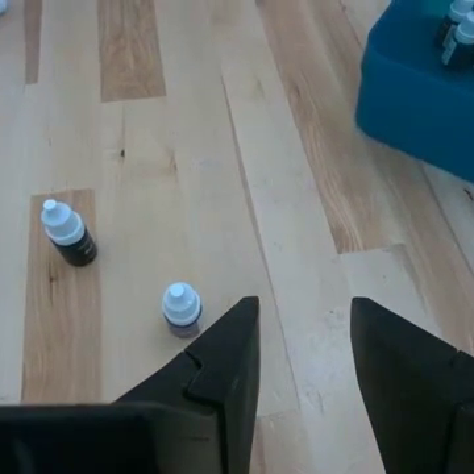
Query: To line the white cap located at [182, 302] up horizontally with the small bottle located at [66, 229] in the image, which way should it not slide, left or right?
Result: right
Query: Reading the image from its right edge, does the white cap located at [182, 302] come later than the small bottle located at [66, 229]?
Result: no
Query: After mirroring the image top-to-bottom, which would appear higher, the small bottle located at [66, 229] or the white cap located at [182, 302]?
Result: the white cap
